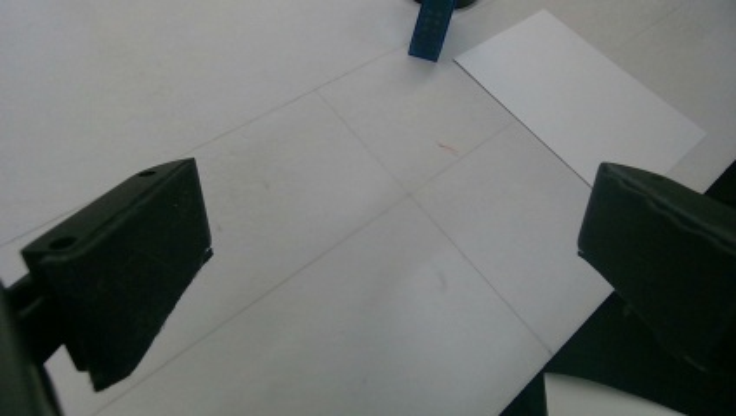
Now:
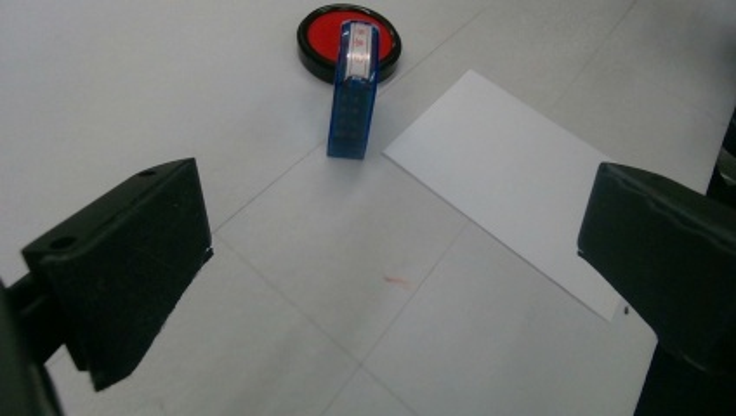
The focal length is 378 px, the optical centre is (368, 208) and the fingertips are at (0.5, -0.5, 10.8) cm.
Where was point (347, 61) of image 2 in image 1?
out of view
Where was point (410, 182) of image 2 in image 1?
[472, 85]
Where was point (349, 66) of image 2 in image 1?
out of view
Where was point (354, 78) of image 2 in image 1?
out of view
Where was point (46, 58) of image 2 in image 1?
out of view
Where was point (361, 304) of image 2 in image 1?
[417, 157]
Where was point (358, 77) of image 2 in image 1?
out of view
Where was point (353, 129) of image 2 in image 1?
[433, 35]
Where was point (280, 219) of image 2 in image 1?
[365, 90]
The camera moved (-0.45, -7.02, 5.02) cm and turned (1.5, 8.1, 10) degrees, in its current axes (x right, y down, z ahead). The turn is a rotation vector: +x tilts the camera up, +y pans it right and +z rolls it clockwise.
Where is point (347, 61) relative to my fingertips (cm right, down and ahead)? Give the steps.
Match in image 1: out of view, so can't triangulate
Depth by eye ~ 17.0 cm
Right of the camera = (x - centre x) * depth / focal length = (347 - 368) * 17.0 / 378 = -0.9 cm
Down from the camera = (y - centre y) * depth / focal length = (61 - 208) * 17.0 / 378 = -6.6 cm
From the fingertips = (right, down, depth) - fingertips = (-0.9, -6.6, 17.0) - (0.5, -0.5, 10.8) = (-1.4, -6.1, 6.2) cm
Would closing now pinch that exact spot? no
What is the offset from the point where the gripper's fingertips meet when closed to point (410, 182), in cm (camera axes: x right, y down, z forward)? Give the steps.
Match in image 1: (472, 85)
Lens distortion: small
With the camera's turn undone = (472, 85) rotated by (-1.5, -8.1, -10) degrees = (395, 88)
Parallax in y = 88 - 182 = -94 px
Pixels from centre = 88 - 208 = -120 px
Depth = (focal length * move down - pixels from centre * move ahead) / parallax = (378 * (-7.02) - (-120) * 5.02) / (-94) = (-2653.56 - (-602.4)) / (-94) = -2051.16 / (-94) = 21.8 cm
Right of the camera = (x - centre x) * depth / focal length = (410 - 368) * 21.8 / 378 = 2.4 cm
Down from the camera = (y - centre y) * depth / focal length = (182 - 208) * 21.8 / 378 = -1.5 cm
From the fingertips = (right, down, depth) - fingertips = (2.4, -1.5, 21.8) - (0.5, -0.5, 10.8) = (1.9, -1.0, 11.0) cm
Would closing now pinch that exact spot? no
